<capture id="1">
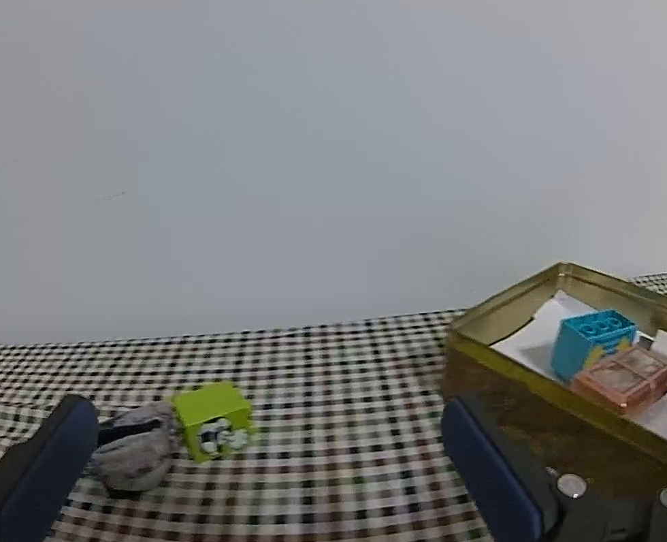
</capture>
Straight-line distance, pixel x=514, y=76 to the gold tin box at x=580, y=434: 0.319 m.
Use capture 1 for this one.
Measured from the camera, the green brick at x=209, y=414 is 0.215 m away.
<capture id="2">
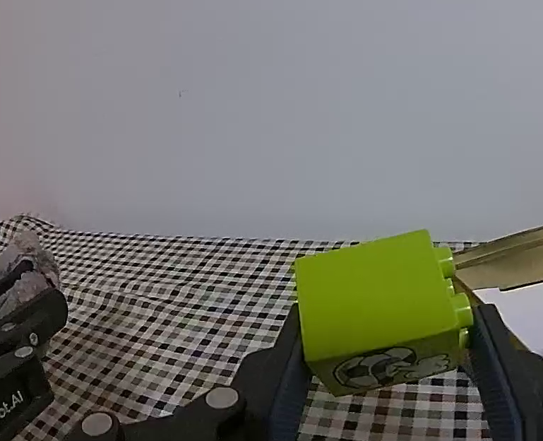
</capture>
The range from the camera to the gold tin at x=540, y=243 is 0.248 m.
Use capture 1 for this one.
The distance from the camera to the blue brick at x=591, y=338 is 0.247 m.
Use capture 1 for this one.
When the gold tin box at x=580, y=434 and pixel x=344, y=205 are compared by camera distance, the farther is pixel x=344, y=205.
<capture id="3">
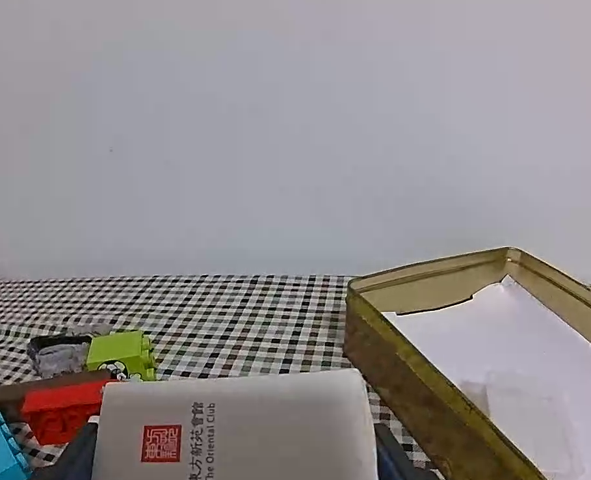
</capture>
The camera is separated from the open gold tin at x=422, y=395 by 0.190 m.
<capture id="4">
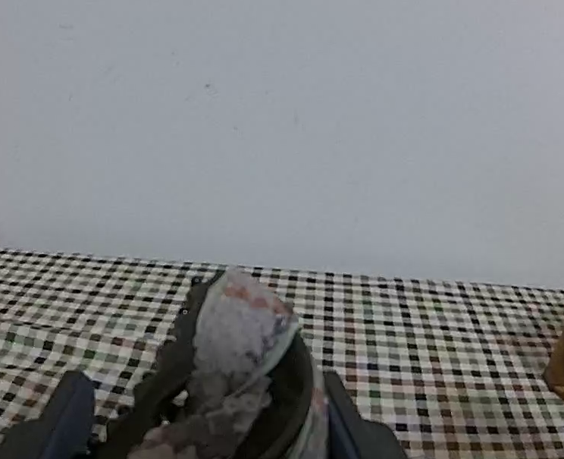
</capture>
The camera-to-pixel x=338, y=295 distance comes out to 0.336 m.
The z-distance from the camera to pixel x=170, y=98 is 0.335 m.
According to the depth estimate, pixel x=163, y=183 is 0.359 m from the camera.
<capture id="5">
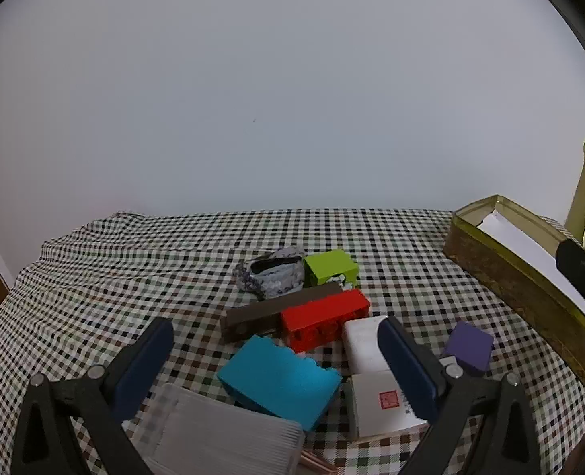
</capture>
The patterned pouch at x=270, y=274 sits 0.211 m from the camera.
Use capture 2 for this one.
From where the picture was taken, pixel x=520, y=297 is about 0.249 m away.
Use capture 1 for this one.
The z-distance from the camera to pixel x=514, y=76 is 0.348 m.
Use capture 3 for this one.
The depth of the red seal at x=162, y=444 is 0.089 m.
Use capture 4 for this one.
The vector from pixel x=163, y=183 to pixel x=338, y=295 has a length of 0.160 m.
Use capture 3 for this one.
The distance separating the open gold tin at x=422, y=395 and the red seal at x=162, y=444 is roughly 0.146 m.
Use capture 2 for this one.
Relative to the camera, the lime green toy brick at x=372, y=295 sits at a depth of 0.103 m.
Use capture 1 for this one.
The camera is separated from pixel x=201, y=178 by 0.351 m.
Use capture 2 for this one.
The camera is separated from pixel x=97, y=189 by 0.474 m.
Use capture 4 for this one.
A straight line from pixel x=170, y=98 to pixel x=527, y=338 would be 0.317 m long.
